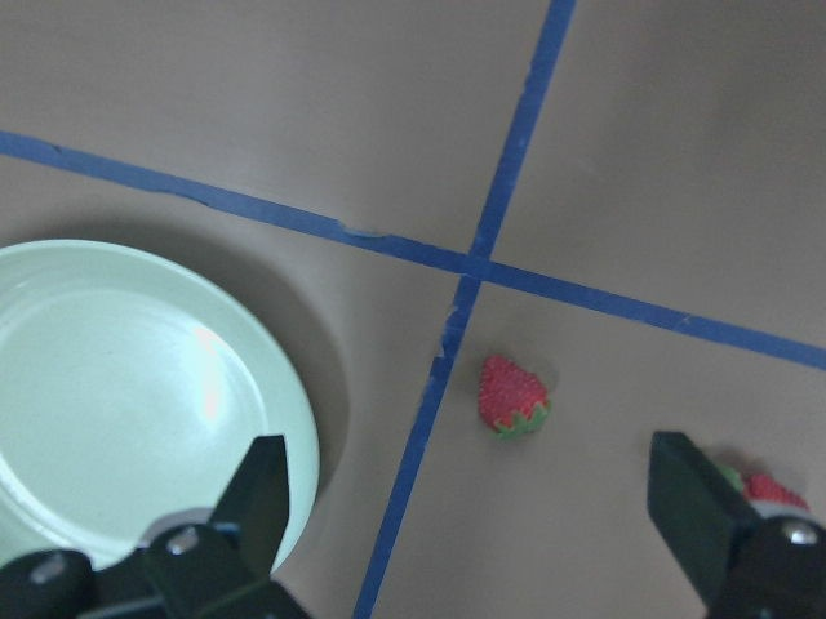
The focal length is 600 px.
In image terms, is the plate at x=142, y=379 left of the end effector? Yes.
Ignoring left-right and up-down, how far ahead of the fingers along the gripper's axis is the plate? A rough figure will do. Roughly 5 in ahead of the tips.
